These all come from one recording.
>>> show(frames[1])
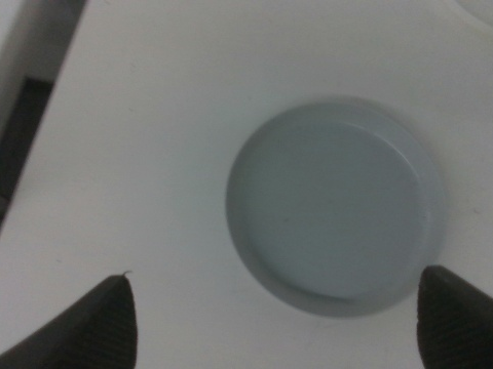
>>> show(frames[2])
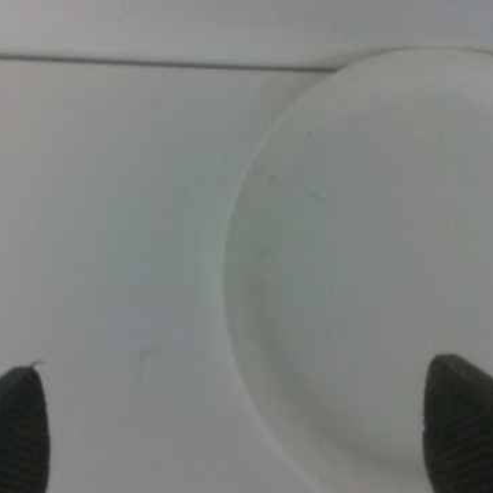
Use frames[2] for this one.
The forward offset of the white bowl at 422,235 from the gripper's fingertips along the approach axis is 15 centimeters.
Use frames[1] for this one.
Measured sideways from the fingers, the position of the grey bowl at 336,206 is 6 centimeters right.
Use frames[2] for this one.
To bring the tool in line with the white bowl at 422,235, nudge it right.
